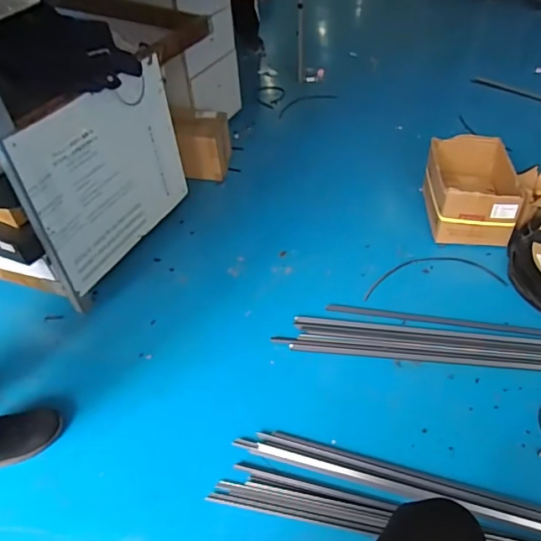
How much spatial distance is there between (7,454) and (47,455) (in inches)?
3.05

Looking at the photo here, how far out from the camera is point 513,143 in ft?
6.462

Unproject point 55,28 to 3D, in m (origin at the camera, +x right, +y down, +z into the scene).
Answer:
(-0.433, -0.498, 1.201)

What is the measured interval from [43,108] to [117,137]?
0.231 metres

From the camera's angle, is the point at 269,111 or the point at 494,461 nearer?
the point at 494,461

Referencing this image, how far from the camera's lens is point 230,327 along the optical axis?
1.335 metres

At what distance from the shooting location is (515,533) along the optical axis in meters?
0.870

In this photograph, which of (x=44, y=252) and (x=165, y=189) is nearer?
(x=44, y=252)

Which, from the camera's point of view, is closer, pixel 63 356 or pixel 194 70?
pixel 63 356

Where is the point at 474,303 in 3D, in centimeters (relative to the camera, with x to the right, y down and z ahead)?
(60.9, 9.6, 135.1)

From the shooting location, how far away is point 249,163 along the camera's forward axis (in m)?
2.031

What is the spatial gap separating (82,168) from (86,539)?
85.6 centimetres

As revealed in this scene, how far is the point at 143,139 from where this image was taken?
150.4cm

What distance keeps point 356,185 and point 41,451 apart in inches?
54.41

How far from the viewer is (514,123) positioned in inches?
84.70

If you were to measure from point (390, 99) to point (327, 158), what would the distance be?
627 millimetres

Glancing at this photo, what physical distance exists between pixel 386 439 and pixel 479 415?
0.245 m

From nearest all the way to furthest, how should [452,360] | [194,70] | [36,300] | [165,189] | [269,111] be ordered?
[452,360] < [36,300] < [165,189] < [194,70] < [269,111]

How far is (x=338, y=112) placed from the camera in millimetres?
2388

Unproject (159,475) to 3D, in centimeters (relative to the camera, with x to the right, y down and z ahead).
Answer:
(-22.6, 43.4, 101.9)

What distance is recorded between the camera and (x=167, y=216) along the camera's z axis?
1739 millimetres

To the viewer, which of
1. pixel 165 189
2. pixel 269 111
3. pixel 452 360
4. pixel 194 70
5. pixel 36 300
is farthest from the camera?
pixel 269 111

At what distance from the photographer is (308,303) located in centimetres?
137.9
